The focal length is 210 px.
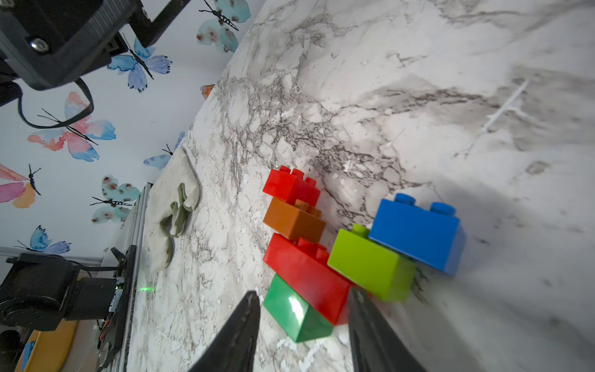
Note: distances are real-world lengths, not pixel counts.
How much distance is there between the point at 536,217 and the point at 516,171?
2.1 centimetres

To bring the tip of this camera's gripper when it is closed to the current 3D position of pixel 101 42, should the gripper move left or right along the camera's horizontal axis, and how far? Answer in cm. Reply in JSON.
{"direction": "left", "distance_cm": 11.3}

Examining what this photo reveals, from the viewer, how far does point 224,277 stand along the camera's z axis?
21.5cm

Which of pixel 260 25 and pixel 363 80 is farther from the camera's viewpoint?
pixel 260 25

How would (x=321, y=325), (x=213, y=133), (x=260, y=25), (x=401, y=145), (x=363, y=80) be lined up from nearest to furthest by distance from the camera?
1. (x=321, y=325)
2. (x=401, y=145)
3. (x=363, y=80)
4. (x=213, y=133)
5. (x=260, y=25)

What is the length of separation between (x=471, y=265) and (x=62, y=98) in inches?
30.67

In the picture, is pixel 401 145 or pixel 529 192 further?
pixel 401 145

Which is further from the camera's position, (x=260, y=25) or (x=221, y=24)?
(x=221, y=24)

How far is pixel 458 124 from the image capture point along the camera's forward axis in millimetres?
119

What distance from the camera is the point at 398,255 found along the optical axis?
0.086 metres

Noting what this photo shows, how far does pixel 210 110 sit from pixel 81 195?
0.460 metres

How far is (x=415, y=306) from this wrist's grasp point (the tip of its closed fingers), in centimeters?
5.9

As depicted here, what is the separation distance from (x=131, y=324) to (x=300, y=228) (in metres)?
0.393

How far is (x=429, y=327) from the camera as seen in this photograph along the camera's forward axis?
0.098 meters

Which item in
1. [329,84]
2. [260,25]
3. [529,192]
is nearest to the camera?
[529,192]

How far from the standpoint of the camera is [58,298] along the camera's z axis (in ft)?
1.045

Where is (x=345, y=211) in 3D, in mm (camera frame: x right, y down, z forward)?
(33, 18, 149)

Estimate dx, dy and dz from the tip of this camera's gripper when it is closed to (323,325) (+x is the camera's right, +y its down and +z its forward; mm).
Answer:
(13, 24, 22)

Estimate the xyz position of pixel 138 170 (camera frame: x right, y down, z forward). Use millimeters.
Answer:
(-467, -38, 604)

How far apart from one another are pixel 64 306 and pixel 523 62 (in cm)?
58.1

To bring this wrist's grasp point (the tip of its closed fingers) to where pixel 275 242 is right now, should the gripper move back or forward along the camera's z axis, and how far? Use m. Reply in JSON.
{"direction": "forward", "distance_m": 0.040}

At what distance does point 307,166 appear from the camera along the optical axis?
190 mm

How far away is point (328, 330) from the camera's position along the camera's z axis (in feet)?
0.397

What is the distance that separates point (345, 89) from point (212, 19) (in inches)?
19.72

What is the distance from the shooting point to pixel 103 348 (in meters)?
0.341

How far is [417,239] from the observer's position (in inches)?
3.27

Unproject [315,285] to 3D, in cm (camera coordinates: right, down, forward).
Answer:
(0.8, 4.9, 10.8)
